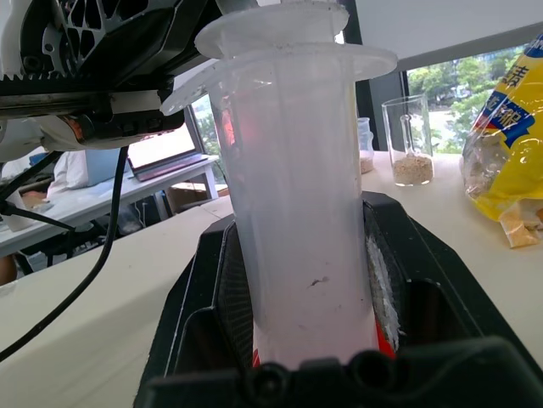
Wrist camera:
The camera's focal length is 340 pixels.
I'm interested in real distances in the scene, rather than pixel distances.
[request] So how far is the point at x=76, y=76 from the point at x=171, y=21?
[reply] About 49 mm.
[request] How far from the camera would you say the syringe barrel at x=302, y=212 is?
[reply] About 74 mm.
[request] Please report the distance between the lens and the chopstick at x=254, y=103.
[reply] Not found.
